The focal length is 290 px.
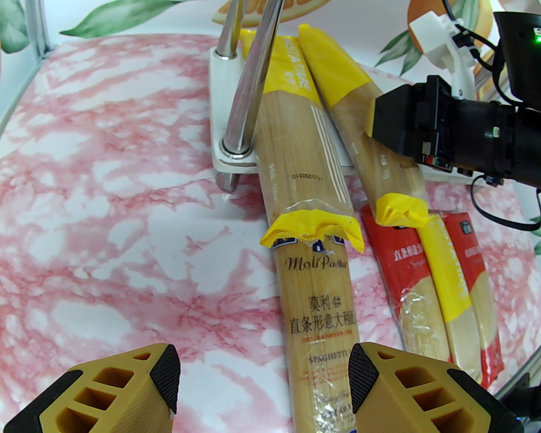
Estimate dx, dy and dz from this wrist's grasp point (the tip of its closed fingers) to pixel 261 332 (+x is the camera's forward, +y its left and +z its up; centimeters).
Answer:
(16.1, -0.4, -6.0)

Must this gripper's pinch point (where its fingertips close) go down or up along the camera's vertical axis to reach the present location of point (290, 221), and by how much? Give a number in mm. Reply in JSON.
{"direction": "up", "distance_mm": 44}

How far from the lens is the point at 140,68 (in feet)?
1.198

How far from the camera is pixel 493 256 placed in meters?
0.387

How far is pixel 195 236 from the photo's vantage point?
0.912ft

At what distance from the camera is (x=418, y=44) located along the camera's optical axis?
1.592ft

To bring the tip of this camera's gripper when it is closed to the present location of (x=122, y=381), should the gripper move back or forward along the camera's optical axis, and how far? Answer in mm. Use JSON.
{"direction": "back", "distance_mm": 21}

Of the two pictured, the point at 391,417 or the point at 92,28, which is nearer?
the point at 391,417

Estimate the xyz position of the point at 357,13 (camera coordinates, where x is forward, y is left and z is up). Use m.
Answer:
(0.433, -0.191, 0.414)

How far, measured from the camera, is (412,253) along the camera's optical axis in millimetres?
294

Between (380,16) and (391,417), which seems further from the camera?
(380,16)

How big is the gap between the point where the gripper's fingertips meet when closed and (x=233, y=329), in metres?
0.167

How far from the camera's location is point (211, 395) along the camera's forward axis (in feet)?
0.705

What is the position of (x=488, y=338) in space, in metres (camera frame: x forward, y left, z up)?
(0.274, -0.325, -0.173)

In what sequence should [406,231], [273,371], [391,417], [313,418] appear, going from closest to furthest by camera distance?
1. [391,417]
2. [313,418]
3. [273,371]
4. [406,231]

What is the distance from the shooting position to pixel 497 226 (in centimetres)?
42.7

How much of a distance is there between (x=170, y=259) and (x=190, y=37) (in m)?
0.408

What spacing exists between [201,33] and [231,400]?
575mm

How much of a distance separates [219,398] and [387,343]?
189 mm

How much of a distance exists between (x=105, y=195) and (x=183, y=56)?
27.4cm

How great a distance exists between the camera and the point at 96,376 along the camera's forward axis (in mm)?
60

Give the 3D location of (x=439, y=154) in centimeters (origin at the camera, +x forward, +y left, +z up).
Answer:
(17.0, -12.6, 4.5)

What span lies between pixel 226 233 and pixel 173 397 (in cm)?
21.2

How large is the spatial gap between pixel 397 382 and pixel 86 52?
0.577m

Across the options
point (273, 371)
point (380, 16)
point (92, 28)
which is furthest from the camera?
point (380, 16)

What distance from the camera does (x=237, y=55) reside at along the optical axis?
31.9 cm

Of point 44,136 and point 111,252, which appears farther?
point 44,136
